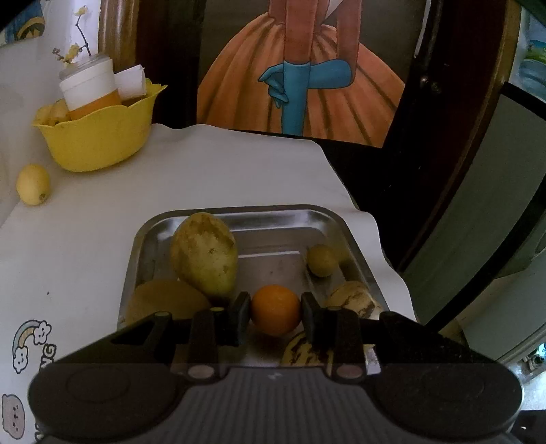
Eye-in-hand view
the point at (170, 302) depth value (mm) = 134
the point at (352, 119) camera depth (mm) = 679
the point at (201, 32) camera range (mm) = 446
